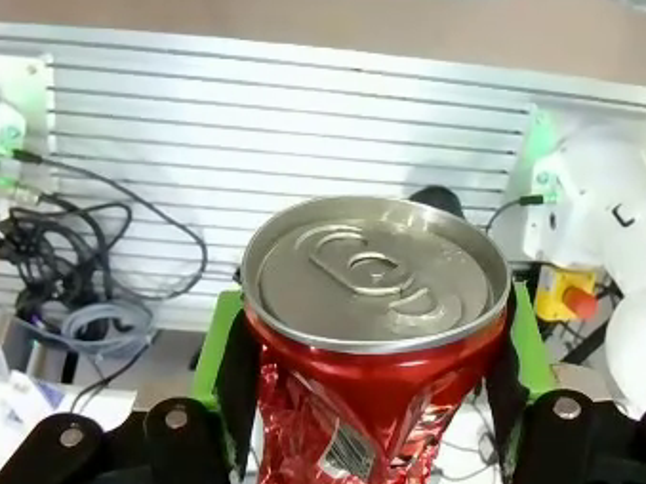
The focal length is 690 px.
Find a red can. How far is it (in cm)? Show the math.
Pixel: (376, 298)
Endpoints: (261, 378), (480, 375)
Apparent size = √((480 − 261)² + (378 − 375)²) = 219 px
True size ≈ 4.2 cm
Distance from the camera = focal length × true size ÷ apparent size = 690 × 4.2 ÷ 219 = 13.2 cm
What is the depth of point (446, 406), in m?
0.126
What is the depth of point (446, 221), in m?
0.140
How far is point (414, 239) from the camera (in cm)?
13.8
